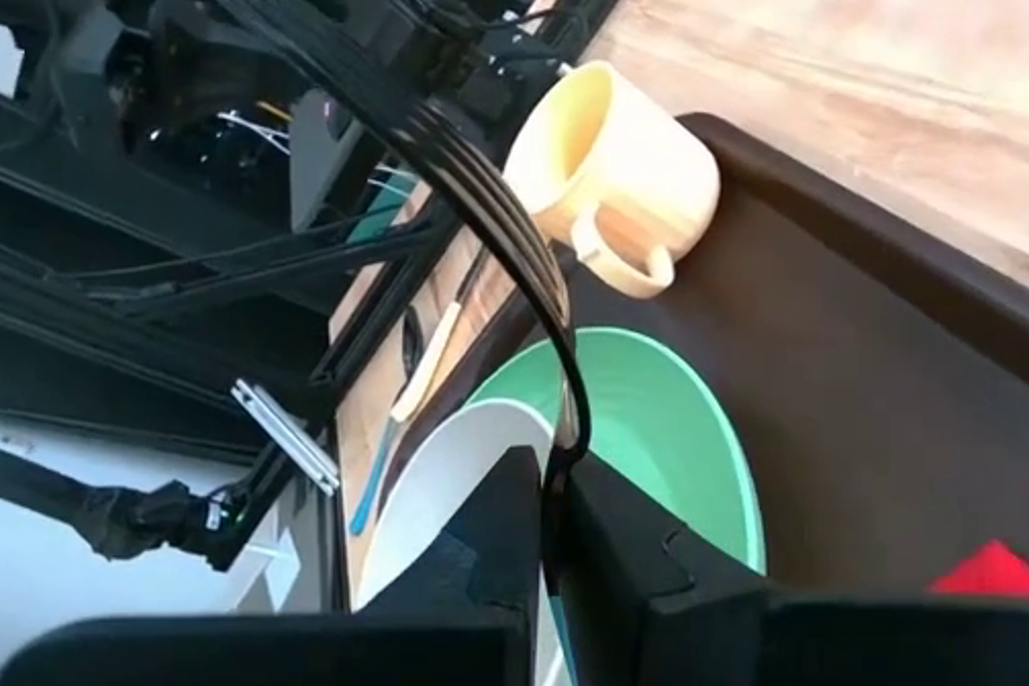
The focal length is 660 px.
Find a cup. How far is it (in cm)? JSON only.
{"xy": [613, 174], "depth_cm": 31.0}
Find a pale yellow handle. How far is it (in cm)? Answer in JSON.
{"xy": [409, 403], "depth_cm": 56.9}
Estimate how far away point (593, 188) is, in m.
0.31
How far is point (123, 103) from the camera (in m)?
0.26
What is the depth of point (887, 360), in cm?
24.6
